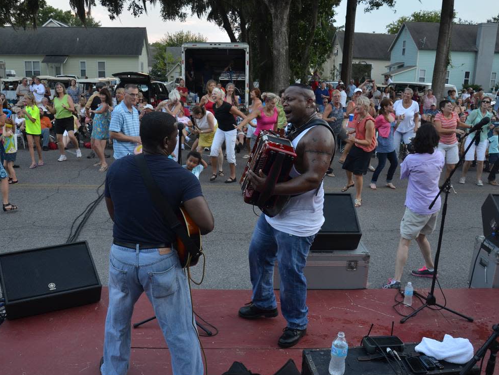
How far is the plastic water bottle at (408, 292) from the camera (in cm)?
430.1
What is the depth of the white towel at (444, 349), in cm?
261.3
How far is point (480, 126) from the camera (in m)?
3.75
